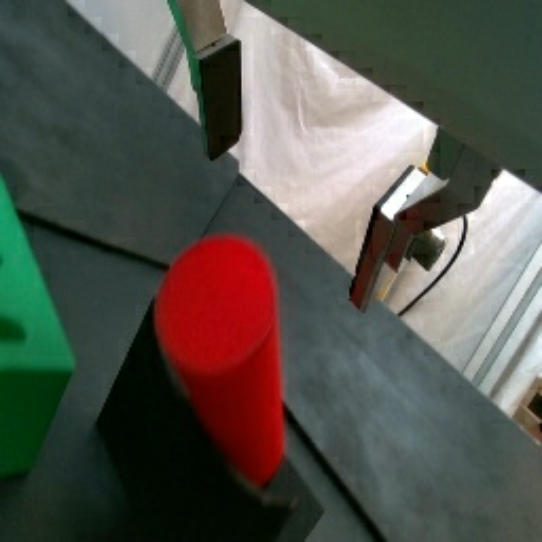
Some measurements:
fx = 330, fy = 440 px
Which one is more in the foreground, the spot at pixel <515, 430> or the spot at pixel <164, 462>? The spot at pixel <164, 462>.
Estimate depth: the spot at pixel <185, 26>. I need it in metres. Approx. 0.124 m.
How far is the spot at pixel <153, 488> from me, looking through this camera (metres)? Approx. 0.181 m.
Check: the spot at pixel <513, 193> nearer than 0.3 m to camera? True or false? False.
